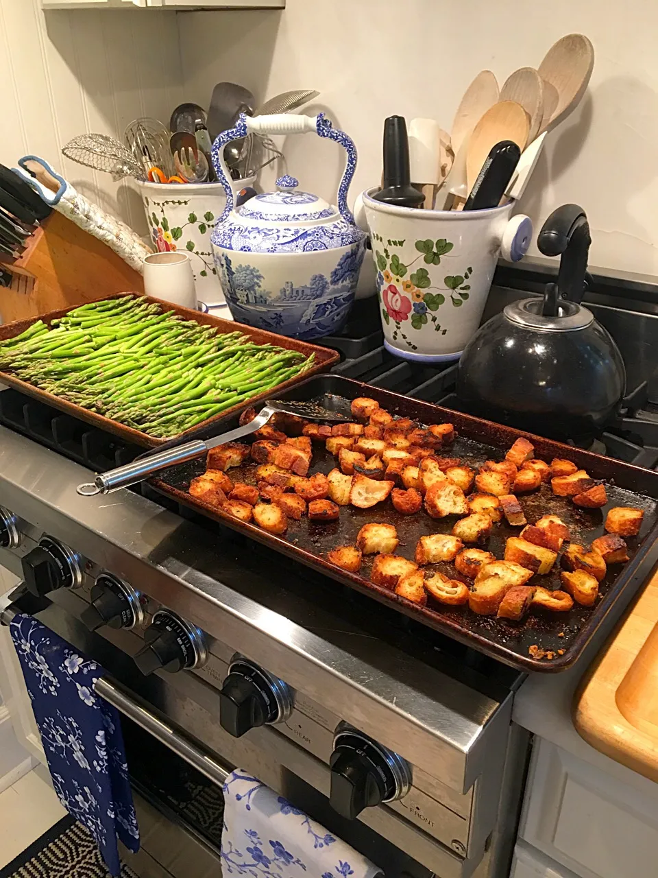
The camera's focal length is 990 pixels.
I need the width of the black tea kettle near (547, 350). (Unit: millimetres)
157
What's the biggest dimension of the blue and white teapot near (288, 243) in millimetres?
273
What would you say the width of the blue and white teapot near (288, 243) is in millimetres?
189
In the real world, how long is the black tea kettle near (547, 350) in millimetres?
235
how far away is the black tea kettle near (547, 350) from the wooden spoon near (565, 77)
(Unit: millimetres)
351
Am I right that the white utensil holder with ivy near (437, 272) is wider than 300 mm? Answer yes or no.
No
